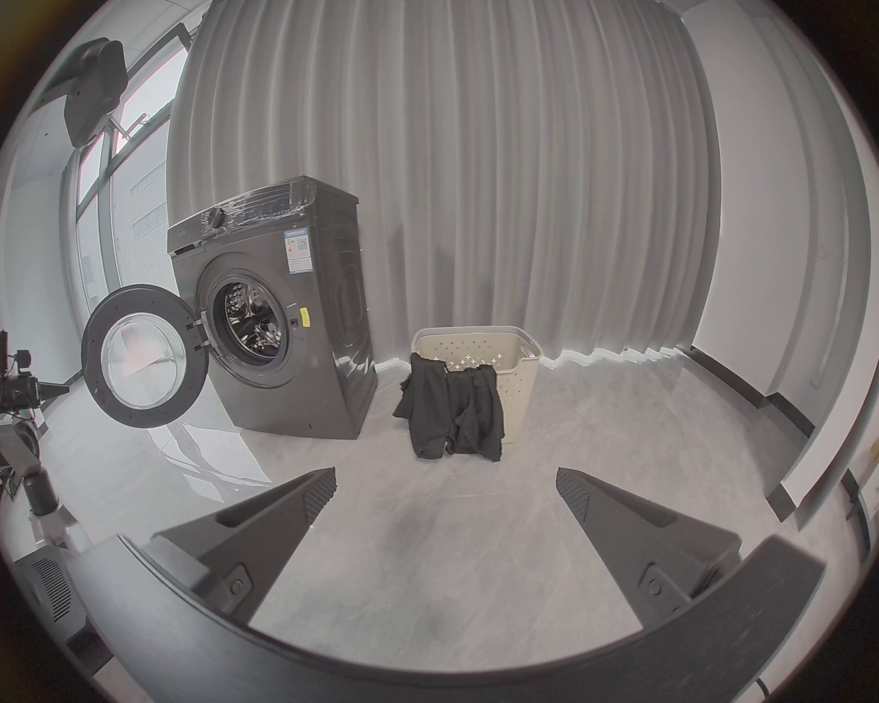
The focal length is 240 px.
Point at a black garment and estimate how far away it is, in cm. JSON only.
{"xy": [453, 411], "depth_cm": 65.2}
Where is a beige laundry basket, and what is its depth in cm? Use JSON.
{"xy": [511, 350], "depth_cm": 86.5}
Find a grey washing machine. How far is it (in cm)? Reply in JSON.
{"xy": [267, 316], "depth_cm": 90.7}
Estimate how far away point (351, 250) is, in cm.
76.9
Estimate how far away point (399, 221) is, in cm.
95.9
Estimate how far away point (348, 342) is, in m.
0.761
